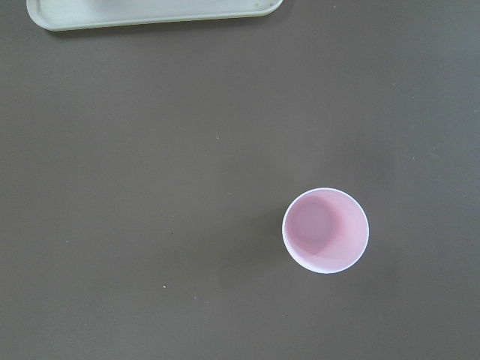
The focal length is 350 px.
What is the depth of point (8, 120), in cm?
41.1
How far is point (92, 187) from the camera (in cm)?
40.4
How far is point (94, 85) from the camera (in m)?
0.408
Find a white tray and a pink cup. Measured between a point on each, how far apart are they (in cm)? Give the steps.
White tray: pixel (55, 15), depth ≈ 40.9 cm
Pink cup: pixel (325, 224), depth ≈ 39.0 cm
Difference in the image plane ≈ 39.7 cm
Depth difference = 40.9 − 39.0 = 1.9 cm
Distance = √(difference in the image plane² + depth difference²) = √(39.7² + 1.9²) = 39.7 cm
